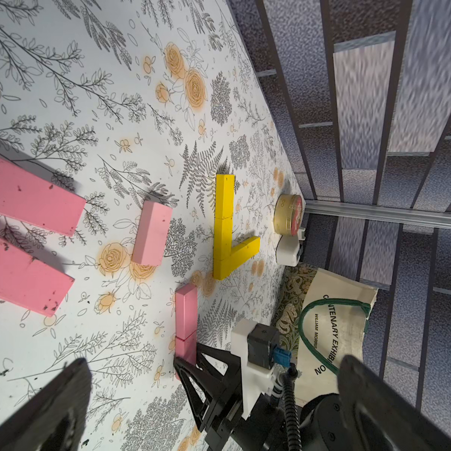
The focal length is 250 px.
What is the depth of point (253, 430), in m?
0.28
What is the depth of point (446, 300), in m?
0.68
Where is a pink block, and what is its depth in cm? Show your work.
Location: (5, 190)
Edge pixels: (17, 219), (33, 175)
Span in the image = √((33 − 17)² + (219 − 175)²) = 47 px
True span ≈ 2.7 cm
Distance = focal length × true span ÷ span in the image = 250 × 2.7 ÷ 47 = 14.4 cm
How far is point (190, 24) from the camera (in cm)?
27.6
